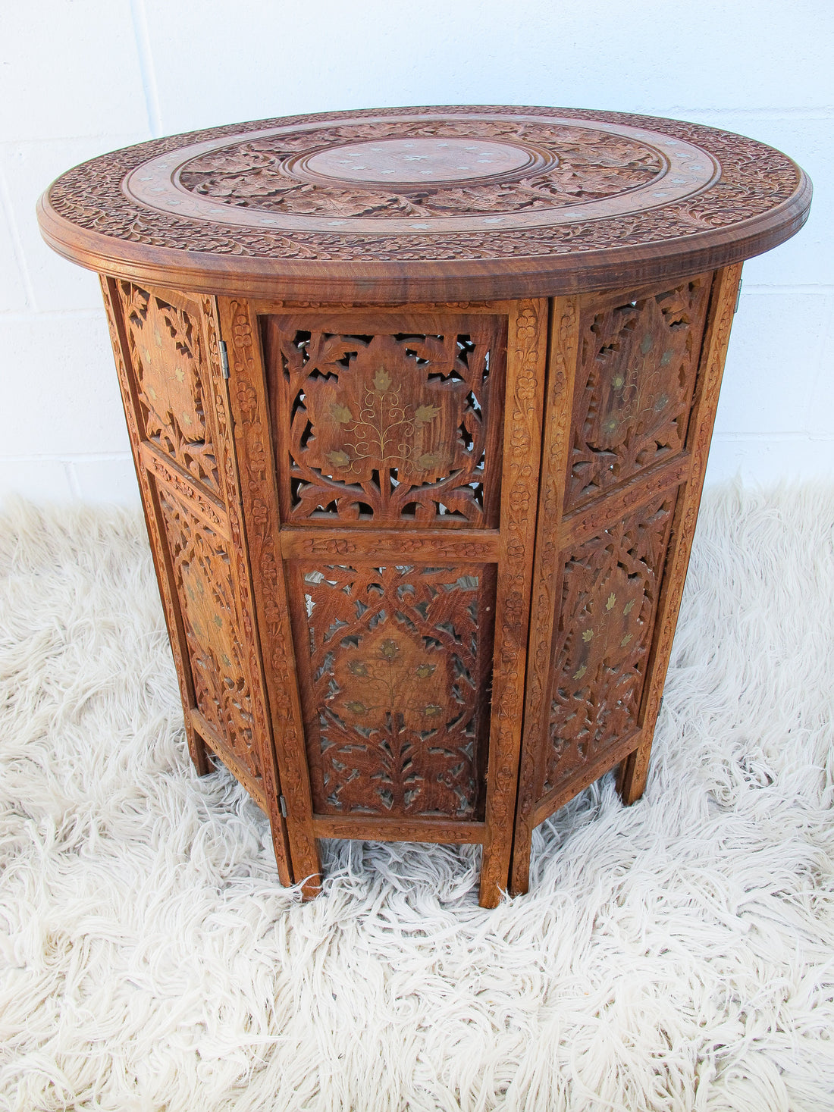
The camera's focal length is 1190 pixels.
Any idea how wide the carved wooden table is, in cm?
Roughly 60.0 cm
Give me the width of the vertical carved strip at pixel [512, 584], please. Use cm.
Roughly 2.5 cm
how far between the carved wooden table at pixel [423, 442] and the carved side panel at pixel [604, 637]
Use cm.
Roughly 29.0 cm
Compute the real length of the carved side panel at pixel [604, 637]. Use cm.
Roughly 27.7 cm
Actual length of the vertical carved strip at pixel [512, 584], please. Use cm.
Roughly 48.3 cm
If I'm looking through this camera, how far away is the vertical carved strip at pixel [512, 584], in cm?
Roughly 96.3 cm
